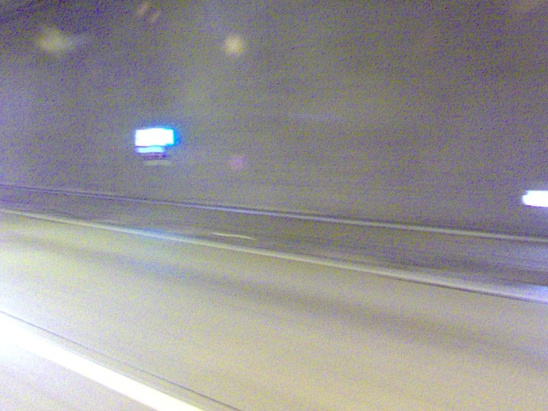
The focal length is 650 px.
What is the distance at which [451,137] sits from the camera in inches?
328

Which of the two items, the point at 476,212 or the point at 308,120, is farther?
the point at 308,120

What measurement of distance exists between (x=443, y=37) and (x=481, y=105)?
104 cm

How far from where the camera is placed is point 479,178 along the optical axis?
8069 millimetres

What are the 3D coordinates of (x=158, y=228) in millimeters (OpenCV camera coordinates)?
(-1880, 348, 11390)

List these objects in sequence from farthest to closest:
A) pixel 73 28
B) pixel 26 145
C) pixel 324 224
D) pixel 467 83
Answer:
pixel 26 145 > pixel 73 28 > pixel 324 224 > pixel 467 83

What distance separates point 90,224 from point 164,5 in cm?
431

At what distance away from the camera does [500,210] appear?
790 centimetres

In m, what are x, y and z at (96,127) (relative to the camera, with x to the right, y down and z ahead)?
(-4.01, -1.78, 15.71)

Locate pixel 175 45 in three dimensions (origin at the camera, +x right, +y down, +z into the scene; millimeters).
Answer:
(-1890, -3026, 12872)

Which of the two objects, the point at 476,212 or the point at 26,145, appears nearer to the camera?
the point at 476,212

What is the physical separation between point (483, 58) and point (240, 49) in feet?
16.1

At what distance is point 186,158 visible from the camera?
13.0 meters

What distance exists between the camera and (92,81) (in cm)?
1569

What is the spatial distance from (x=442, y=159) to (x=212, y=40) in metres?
5.44

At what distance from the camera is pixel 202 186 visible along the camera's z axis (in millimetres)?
12699

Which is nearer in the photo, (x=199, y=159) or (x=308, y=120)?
(x=308, y=120)

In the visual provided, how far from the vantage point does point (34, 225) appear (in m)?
12.7

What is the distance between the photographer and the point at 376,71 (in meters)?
9.14

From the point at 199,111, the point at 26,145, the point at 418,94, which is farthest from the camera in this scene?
the point at 26,145

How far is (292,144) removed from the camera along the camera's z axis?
10618mm

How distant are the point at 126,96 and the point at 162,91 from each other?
144cm

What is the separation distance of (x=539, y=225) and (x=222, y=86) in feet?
21.2
